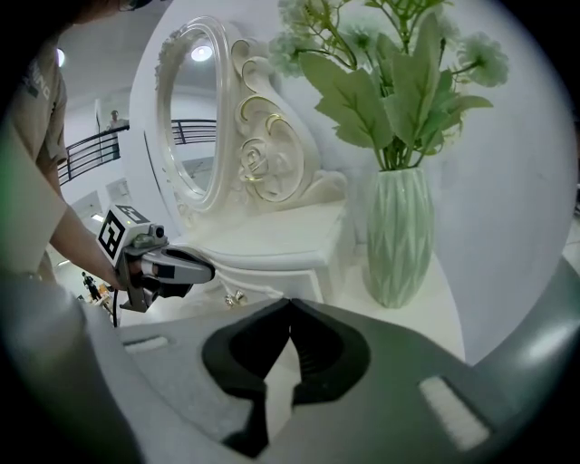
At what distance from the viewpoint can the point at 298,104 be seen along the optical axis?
175mm

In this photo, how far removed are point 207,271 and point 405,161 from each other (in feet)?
0.79

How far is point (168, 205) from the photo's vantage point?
34.78 inches

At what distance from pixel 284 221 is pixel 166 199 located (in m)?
1.23

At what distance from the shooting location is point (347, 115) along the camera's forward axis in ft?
0.22

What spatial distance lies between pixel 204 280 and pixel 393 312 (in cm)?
23.6

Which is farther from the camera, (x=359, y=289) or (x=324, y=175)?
(x=324, y=175)

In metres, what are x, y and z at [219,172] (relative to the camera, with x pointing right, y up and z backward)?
(-0.155, 0.126, -0.263)

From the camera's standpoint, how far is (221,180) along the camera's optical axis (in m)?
0.27

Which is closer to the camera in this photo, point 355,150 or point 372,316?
point 372,316

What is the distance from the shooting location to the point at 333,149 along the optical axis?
188 mm

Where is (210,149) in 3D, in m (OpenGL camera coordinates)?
(-2.388, 2.392, -3.349)

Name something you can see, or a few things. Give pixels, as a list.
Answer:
- oval mirror [190, 119]
- small gold drawer knob [235, 296]

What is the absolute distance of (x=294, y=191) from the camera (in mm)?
206

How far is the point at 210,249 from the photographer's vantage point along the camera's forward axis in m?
0.16

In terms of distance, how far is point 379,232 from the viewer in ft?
0.29

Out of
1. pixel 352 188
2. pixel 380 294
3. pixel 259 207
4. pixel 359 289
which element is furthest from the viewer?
pixel 259 207

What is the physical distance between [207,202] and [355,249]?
0.38m
